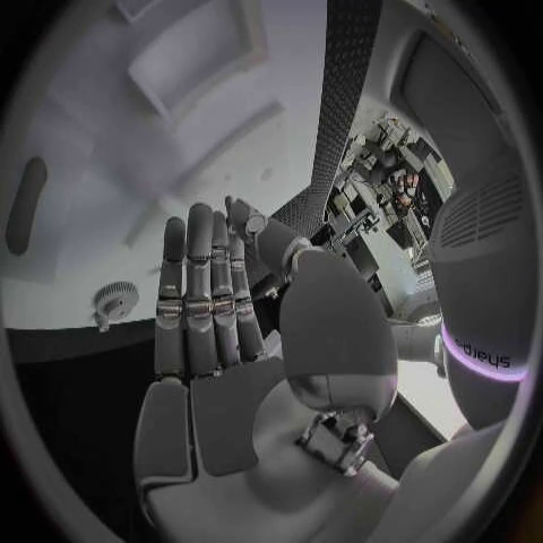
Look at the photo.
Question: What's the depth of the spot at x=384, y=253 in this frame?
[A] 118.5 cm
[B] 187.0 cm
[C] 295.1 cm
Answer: C

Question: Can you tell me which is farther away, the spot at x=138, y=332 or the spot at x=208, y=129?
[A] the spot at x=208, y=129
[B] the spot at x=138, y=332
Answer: B

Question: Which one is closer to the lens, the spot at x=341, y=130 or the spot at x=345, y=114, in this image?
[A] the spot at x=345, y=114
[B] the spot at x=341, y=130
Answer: A

